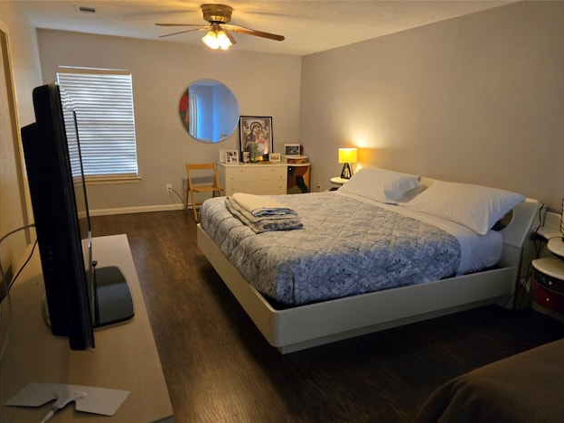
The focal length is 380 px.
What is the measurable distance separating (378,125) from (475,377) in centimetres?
363

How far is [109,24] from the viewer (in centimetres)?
411

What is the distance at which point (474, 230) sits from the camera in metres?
2.74

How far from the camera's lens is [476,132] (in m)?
3.31

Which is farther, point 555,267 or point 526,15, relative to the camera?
point 526,15

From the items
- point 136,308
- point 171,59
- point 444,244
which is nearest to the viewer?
point 136,308

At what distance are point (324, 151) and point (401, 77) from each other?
5.70 feet

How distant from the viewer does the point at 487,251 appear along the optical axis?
2741 millimetres

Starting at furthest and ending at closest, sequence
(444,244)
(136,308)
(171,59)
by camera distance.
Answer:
1. (171,59)
2. (444,244)
3. (136,308)

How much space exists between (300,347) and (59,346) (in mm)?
1487

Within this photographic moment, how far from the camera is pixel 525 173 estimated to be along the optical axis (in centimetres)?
296

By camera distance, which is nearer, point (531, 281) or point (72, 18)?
point (531, 281)

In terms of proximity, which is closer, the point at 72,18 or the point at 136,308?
the point at 136,308

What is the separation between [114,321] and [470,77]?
340 centimetres

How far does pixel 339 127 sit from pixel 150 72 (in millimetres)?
2629

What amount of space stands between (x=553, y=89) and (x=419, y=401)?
7.77 feet

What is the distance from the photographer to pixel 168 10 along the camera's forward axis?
3.43 metres

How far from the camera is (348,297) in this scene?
2246 millimetres

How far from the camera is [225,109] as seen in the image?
559cm

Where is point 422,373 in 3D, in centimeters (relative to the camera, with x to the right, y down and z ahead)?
(78, 89, 210)

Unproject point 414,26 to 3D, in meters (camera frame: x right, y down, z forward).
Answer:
(1.32, -1.85, 3.80)

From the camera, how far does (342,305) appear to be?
7.28ft

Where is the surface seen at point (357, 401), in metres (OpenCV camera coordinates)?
(0.37, 0.94, 1.88)
